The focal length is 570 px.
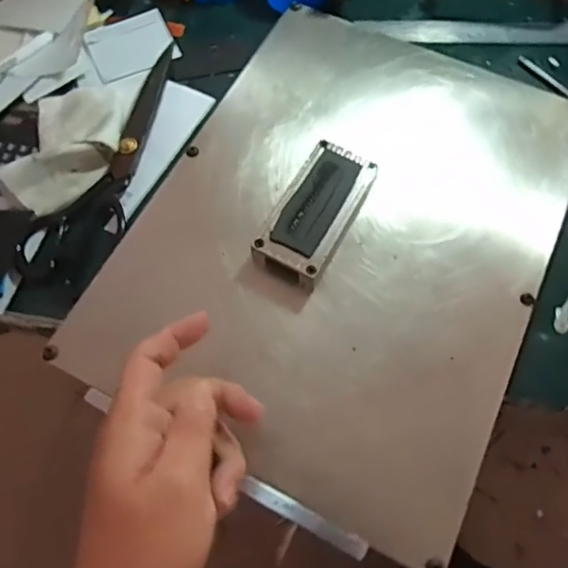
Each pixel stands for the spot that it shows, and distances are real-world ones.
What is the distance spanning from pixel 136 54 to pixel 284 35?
0.470ft

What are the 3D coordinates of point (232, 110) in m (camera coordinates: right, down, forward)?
(-0.043, -0.148, 0.470)

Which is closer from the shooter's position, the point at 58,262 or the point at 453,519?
the point at 453,519

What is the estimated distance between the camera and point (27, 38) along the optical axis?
0.526 metres

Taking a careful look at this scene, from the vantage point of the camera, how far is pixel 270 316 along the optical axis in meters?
0.404

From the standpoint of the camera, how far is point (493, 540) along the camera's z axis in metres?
1.173

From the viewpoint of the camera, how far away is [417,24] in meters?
0.535

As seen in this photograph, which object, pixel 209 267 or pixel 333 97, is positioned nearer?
pixel 209 267

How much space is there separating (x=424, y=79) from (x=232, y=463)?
0.348 meters

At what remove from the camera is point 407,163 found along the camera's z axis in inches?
17.92

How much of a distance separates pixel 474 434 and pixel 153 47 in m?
0.431

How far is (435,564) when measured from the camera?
1.155 ft

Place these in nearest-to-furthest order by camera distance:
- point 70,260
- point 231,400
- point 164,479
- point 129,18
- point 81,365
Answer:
point 164,479 → point 231,400 → point 81,365 → point 70,260 → point 129,18

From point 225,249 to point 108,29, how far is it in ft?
0.893

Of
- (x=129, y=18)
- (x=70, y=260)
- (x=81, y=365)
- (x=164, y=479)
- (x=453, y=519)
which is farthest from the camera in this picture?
(x=129, y=18)

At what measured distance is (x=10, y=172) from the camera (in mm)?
446

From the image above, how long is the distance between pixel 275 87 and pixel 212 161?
8.7 cm

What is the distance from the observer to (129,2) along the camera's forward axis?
555 millimetres

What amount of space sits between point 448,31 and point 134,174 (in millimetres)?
331

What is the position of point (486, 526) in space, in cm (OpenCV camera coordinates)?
(40.2, 47.3, 119.0)

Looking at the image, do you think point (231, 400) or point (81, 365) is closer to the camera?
point (231, 400)

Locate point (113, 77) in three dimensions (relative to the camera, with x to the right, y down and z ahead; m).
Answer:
(-0.160, -0.195, 0.521)

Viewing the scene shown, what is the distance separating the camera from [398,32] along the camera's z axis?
0.528 meters
